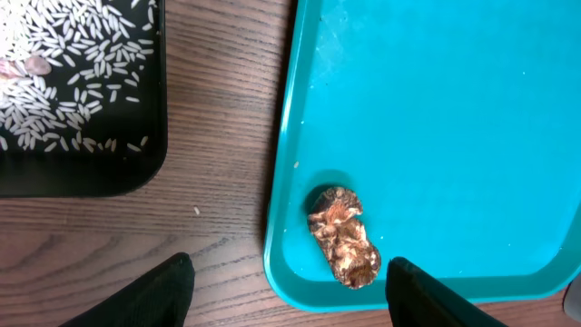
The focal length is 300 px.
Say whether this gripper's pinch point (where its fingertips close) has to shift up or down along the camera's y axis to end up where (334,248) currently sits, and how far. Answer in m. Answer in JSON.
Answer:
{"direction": "down", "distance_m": 0.019}

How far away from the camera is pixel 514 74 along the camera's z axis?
0.209 meters

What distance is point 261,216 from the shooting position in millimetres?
191

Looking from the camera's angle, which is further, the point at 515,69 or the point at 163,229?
the point at 515,69

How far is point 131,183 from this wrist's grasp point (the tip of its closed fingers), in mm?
87

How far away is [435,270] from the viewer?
0.798ft

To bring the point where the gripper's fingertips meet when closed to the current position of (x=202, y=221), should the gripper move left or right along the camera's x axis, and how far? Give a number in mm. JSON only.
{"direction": "left", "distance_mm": 54}

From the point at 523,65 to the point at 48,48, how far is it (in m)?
0.291

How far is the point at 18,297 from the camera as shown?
6.53 inches

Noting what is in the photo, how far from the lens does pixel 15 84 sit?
0.139 m

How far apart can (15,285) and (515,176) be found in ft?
1.144

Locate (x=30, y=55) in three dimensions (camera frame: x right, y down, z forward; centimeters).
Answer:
(-12.3, -5.1, 13.7)

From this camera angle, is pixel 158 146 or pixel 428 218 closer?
pixel 158 146

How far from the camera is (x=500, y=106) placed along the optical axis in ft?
0.703

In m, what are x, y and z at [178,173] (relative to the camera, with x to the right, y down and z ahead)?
(-0.065, 0.005, 0.170)

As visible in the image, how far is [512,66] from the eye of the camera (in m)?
0.207

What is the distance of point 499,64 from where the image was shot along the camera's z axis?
0.669 feet

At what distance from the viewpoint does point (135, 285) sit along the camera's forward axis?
6.9 centimetres

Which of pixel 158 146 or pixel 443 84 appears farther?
pixel 443 84

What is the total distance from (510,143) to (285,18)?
0.195m

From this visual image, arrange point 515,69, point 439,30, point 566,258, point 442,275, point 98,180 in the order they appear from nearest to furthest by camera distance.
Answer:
1. point 98,180
2. point 439,30
3. point 515,69
4. point 442,275
5. point 566,258

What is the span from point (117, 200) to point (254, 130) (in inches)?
3.43

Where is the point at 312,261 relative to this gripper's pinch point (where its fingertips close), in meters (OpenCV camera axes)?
(0.016, 0.035, 0.115)

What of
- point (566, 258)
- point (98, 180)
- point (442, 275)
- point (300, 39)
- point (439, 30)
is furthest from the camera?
point (566, 258)

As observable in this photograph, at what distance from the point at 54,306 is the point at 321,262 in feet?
0.547

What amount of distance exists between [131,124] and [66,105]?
30 millimetres

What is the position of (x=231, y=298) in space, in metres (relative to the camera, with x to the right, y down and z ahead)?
(-0.042, 0.091, 0.202)
